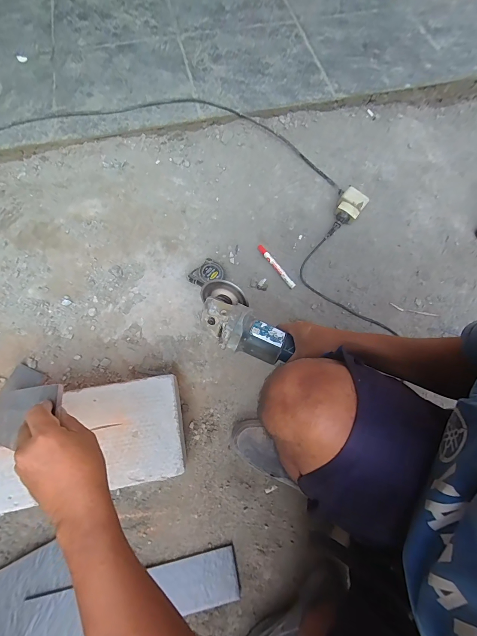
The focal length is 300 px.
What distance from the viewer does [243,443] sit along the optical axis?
2.081 ft

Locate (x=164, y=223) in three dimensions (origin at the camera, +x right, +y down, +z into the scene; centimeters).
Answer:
(-20.0, -25.3, 80.0)

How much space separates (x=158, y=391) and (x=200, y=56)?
1079 mm

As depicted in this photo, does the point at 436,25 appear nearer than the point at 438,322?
No

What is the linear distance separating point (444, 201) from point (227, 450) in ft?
3.007

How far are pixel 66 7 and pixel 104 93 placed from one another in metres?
0.577

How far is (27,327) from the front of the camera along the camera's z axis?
707 millimetres

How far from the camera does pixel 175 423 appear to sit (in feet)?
2.017

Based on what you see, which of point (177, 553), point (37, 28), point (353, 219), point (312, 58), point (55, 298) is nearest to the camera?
point (177, 553)

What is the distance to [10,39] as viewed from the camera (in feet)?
3.382

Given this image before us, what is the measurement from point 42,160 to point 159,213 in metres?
0.388

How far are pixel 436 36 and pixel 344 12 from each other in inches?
14.23

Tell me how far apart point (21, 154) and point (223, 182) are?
57.2 centimetres

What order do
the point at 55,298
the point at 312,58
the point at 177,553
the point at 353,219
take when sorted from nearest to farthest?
the point at 177,553, the point at 55,298, the point at 353,219, the point at 312,58

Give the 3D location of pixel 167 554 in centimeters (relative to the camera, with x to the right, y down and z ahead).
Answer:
(-14.5, 48.2, 60.6)

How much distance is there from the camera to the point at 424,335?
772mm

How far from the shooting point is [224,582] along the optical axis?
592 millimetres

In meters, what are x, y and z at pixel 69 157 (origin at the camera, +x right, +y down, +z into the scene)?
(-0.485, -0.462, 0.855)

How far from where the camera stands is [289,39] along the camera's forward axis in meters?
1.034

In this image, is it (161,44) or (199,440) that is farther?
(161,44)

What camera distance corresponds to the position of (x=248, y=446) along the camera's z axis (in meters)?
0.633

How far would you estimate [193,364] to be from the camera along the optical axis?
723 millimetres
